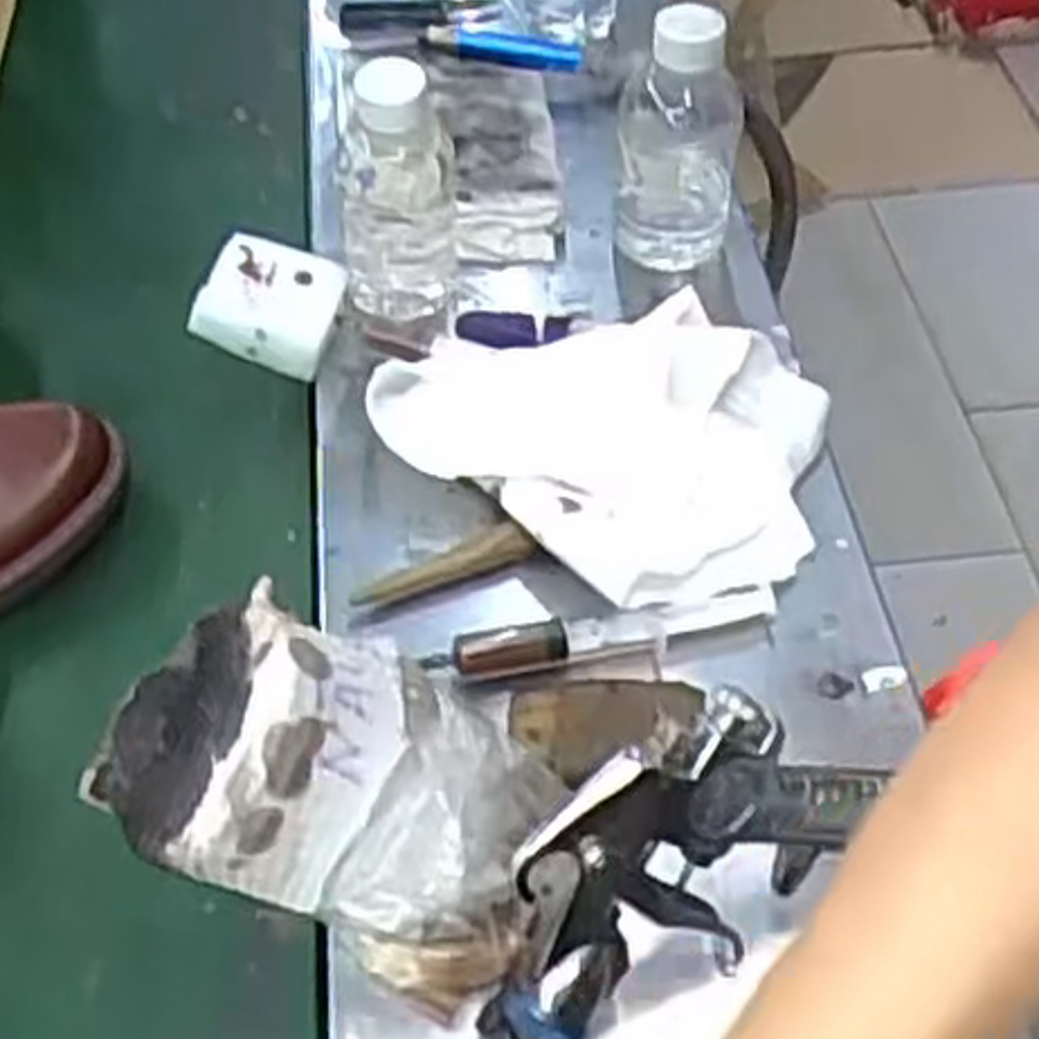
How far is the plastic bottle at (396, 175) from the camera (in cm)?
66.4
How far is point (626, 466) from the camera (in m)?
0.58
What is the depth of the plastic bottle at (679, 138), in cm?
68.7
